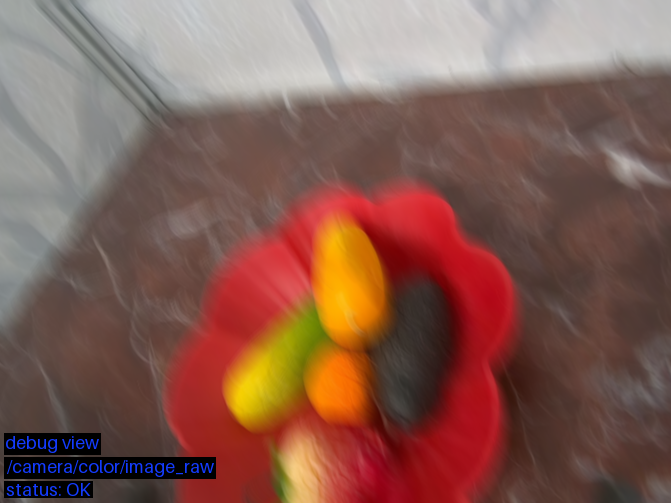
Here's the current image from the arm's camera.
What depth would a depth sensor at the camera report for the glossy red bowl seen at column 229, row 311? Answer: 0.381 m
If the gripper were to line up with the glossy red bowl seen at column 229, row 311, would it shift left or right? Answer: left
